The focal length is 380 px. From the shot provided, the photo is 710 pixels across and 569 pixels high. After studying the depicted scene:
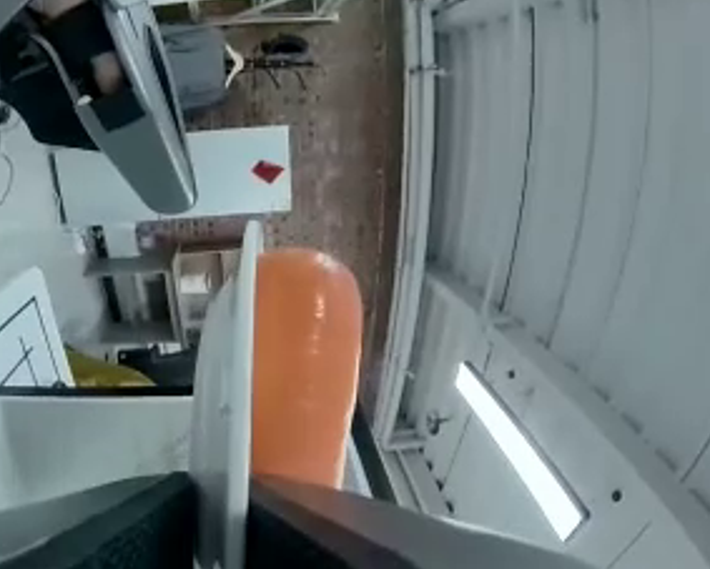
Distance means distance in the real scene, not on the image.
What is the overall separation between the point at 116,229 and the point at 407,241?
87.73 inches

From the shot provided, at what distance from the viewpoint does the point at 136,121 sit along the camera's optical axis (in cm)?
13.1

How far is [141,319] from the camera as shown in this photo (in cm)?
274.2

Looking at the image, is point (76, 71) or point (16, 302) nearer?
point (76, 71)

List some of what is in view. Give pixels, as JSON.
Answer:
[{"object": "plate", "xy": [219, 480]}, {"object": "carrot", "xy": [304, 357]}]

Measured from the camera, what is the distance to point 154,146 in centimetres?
14.2

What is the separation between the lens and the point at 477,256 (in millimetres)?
2924

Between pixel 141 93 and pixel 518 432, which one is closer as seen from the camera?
pixel 141 93

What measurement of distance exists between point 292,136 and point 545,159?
65.24 inches

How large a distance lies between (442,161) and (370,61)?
0.985 m

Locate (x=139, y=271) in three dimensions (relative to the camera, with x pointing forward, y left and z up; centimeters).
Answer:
(237.2, 149.1, 9.4)

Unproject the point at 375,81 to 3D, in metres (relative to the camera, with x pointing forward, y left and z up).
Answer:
(2.772, -0.222, 1.502)

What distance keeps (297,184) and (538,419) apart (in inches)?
88.67

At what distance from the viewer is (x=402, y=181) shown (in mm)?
2977

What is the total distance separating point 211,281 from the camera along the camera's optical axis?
2667mm

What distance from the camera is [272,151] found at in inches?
84.23

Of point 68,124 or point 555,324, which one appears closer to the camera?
point 68,124

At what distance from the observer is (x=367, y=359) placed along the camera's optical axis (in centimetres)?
371.5
